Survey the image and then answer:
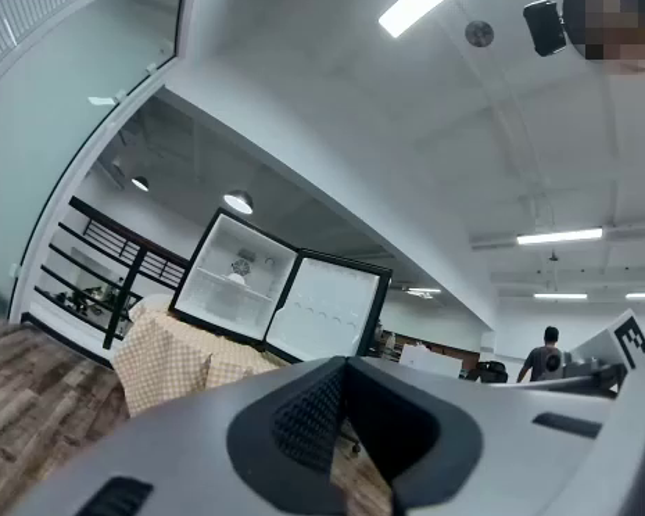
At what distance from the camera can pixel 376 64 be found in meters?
1.622

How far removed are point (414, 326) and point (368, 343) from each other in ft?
16.974

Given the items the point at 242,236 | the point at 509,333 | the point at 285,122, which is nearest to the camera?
the point at 242,236

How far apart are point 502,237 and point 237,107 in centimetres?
439.7

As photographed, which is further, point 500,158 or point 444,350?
point 444,350

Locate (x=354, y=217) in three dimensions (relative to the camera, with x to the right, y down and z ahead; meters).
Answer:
(0.363, -0.472, 2.354)

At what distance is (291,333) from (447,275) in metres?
3.308

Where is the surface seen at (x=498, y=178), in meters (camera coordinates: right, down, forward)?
(2.330, -1.077, 2.154)

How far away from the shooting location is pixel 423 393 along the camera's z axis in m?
0.066

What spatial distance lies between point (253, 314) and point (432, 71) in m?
2.578

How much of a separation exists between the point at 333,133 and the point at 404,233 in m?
1.567

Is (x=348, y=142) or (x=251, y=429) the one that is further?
(x=348, y=142)

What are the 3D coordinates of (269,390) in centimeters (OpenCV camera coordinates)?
(-2.1, 5.2, 7.3)

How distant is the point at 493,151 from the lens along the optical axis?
1899mm

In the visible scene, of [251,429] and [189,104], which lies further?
[189,104]

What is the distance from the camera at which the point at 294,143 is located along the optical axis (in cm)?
194.5

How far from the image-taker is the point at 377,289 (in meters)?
0.741

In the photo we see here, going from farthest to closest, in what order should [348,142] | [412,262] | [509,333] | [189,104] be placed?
1. [509,333]
2. [412,262]
3. [348,142]
4. [189,104]

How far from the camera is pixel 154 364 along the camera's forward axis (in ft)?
1.805

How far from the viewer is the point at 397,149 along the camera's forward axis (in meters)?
2.438

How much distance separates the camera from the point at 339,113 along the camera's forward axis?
218.5 cm

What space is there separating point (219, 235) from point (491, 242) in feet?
13.909

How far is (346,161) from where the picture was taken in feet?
7.413
